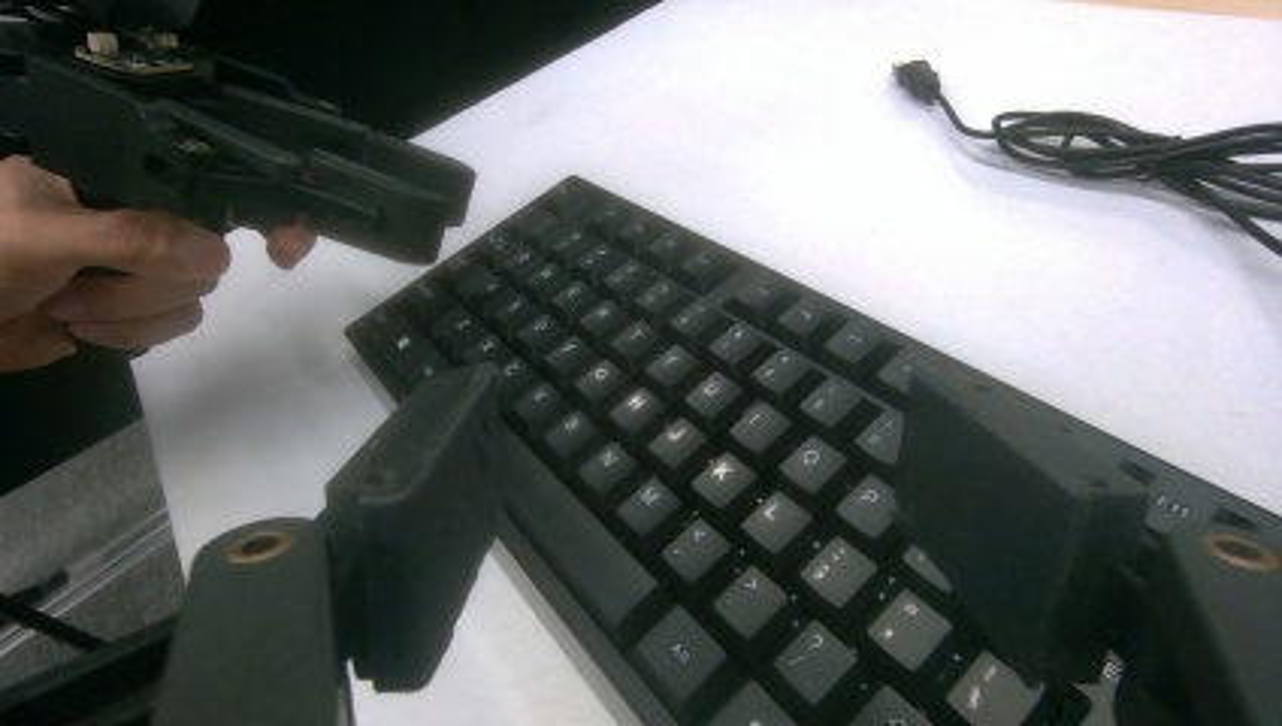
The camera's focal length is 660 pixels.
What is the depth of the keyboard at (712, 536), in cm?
18.0
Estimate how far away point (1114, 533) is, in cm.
6.7
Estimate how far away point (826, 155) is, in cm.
31.1
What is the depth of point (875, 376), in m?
0.19
